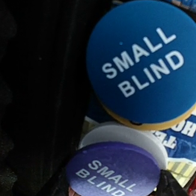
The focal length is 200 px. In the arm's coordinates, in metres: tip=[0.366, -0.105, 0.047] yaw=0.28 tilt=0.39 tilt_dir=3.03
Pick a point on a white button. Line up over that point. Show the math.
White button: at (123, 133)
Spot straight below the gripper: (112, 181)
Offset right in the picture ≈ 0.002 m
Offset up in the picture ≈ 0.026 m
Picture right, in the arm's axes = (cos(yaw), sin(yaw)) = (cos(0.28), sin(0.28)) = (0.961, 0.276)
Picture up, in the arm's axes = (-sin(yaw), cos(yaw)) = (-0.276, 0.961)
Move = offset right × picture right + offset up × picture up = 0.002 × (0.961, 0.276) + 0.026 × (-0.276, 0.961) = (-0.005, 0.026) m
New position = tip + move = (0.366, -0.105) + (-0.005, 0.026) = (0.361, -0.079) m
Length of the move = √((-0.005)² + 0.026²) = 0.026 m
Already lined up (within 0.02 m)? 0.026 ≥ 0.02, so no
